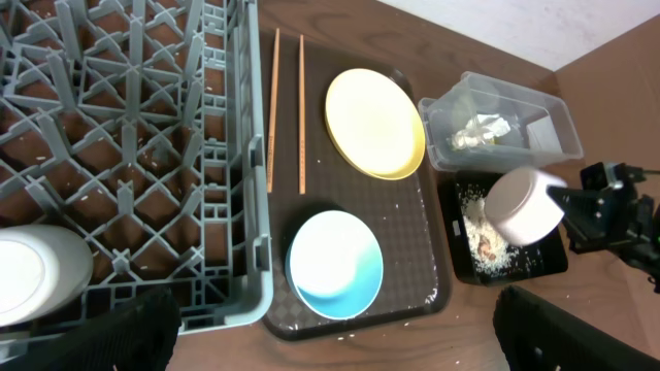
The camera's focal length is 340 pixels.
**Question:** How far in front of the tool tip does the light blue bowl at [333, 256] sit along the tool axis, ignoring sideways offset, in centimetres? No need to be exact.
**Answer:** 27 centimetres.

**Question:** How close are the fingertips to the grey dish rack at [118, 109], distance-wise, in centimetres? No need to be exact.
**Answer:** Distance is 34 centimetres.

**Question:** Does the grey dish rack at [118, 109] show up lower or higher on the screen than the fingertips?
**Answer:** The grey dish rack at [118, 109] is higher in the photo.

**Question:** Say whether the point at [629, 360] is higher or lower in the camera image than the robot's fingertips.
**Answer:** In the camera image, the point at [629, 360] appears lower than the robot's fingertips.

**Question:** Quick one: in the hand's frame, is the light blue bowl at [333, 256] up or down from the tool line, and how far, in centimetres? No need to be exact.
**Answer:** Shift 19 centimetres down.

